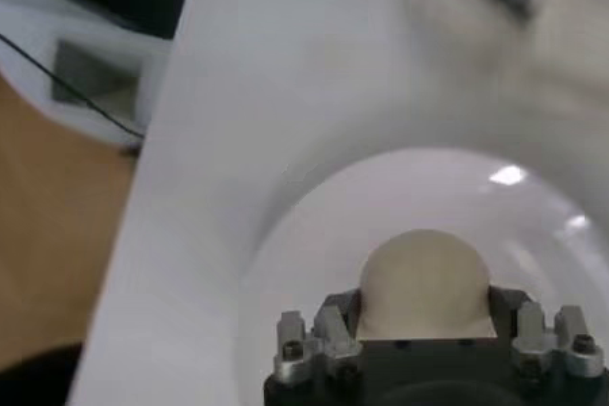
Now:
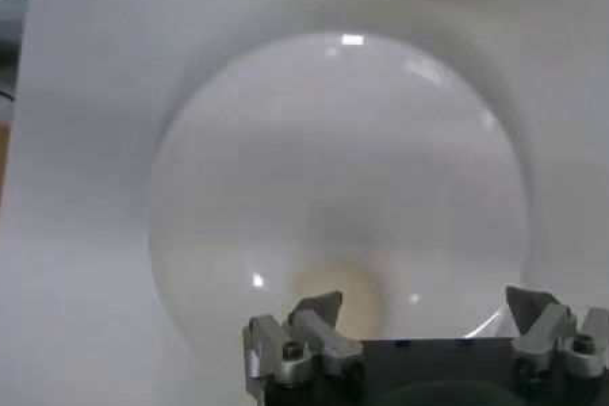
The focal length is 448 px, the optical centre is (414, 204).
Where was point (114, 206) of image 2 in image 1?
[206, 292]
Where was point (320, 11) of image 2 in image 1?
[433, 117]
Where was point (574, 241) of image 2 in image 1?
out of view
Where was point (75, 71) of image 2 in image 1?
[191, 155]
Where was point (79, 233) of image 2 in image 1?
[170, 315]
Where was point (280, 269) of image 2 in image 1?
hidden
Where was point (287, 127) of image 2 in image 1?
[386, 235]
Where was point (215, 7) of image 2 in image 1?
[331, 105]
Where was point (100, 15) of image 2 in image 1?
[223, 104]
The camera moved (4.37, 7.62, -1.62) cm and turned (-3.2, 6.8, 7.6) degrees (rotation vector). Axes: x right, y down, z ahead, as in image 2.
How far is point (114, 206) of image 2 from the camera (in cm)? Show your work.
Same point in image 1: (206, 292)
Lens distortion: small
Corrected for the turn = (206, 292) rotated by (3.2, -6.8, -7.6) degrees = (153, 303)
Shift in y = 303 − 206 = 97 px
Pixels from centre = 303 − 204 = 99 px
Depth = (focal length × move down − pixels from centre × move ahead) ÷ shift = (448 × 7.62 − 99 × (-1.62)) ÷ 97 = (3413.76 − (-160.38)) ÷ 97 = 3574.14 ÷ 97 = 36.8 cm
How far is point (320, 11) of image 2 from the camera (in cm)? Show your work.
Same point in image 1: (433, 117)
Lens distortion: small
Corrected for the turn = (433, 117) rotated by (3.2, -6.8, -7.6) degrees = (366, 92)
Shift in y = 92 − 11 = 81 px
Pixels from centre = 92 − 204 = -112 px
Depth = (focal length × move down − pixels from centre × move ahead) ÷ shift = (448 × 7.62 − (-112) × (-1.62)) ÷ 81 = (3413.76 − 181.44) ÷ 81 = 3232.32 ÷ 81 = 39.9 cm
